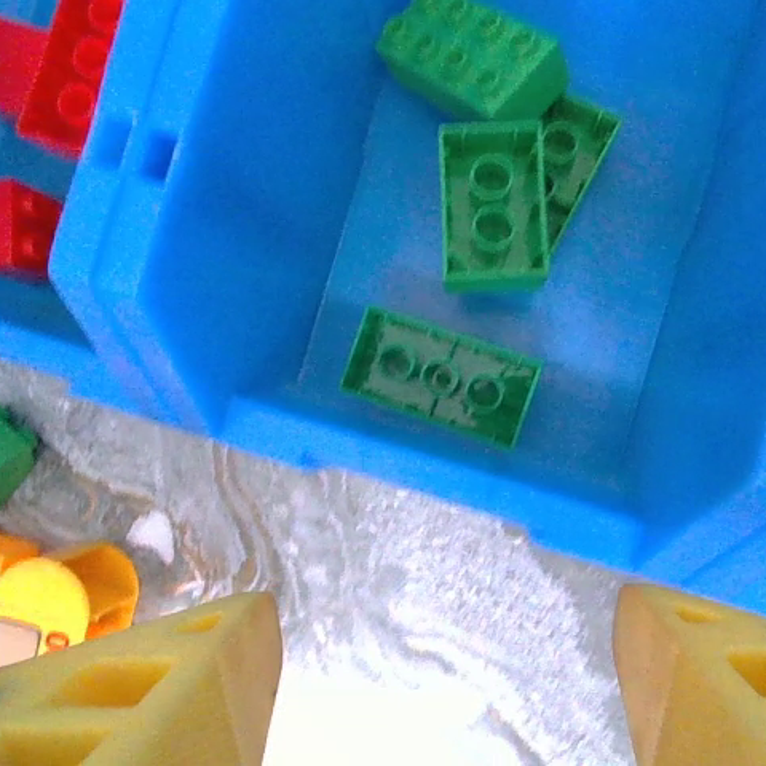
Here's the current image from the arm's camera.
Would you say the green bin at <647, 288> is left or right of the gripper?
Right.
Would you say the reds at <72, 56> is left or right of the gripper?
Left.
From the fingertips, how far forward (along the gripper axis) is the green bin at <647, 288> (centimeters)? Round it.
15 centimeters.
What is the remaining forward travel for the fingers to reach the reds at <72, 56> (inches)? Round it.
6 inches.
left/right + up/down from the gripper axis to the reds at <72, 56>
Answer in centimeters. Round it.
12 centimeters left, 8 centimeters up.
